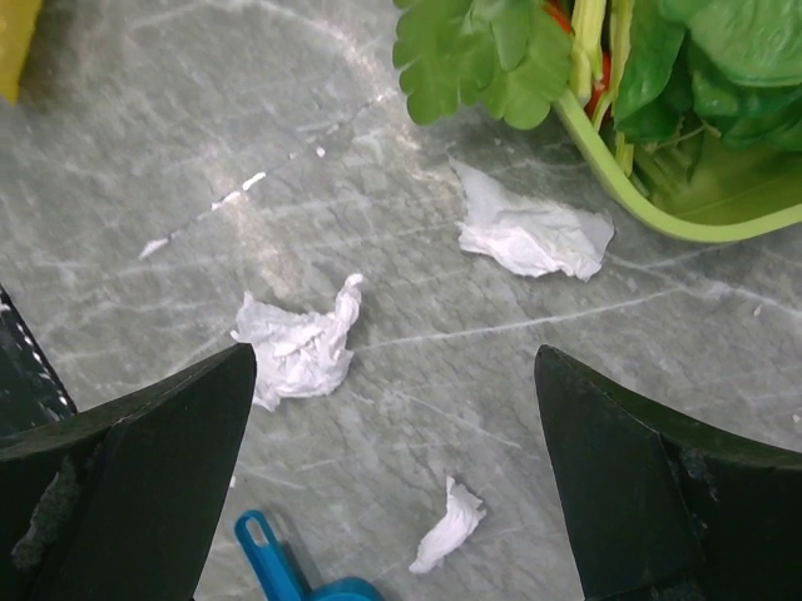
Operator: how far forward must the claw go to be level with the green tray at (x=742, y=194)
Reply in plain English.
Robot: Approximately 16.8 centimeters.
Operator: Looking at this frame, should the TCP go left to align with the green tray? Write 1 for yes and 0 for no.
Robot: 0
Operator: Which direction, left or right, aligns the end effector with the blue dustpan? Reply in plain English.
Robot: Left, I think.
